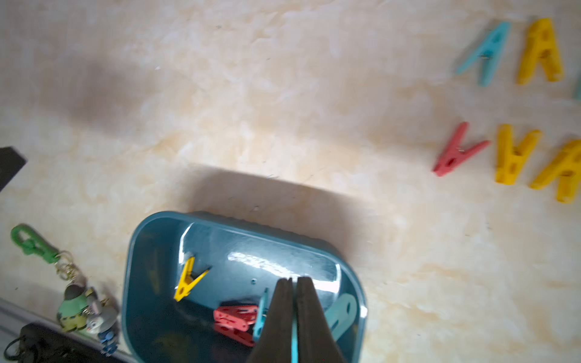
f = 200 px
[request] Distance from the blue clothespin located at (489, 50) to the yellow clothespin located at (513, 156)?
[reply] 10.2 centimeters
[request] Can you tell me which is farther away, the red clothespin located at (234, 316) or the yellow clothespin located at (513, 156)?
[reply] the red clothespin
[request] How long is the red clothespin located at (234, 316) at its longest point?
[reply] 5.4 centimeters
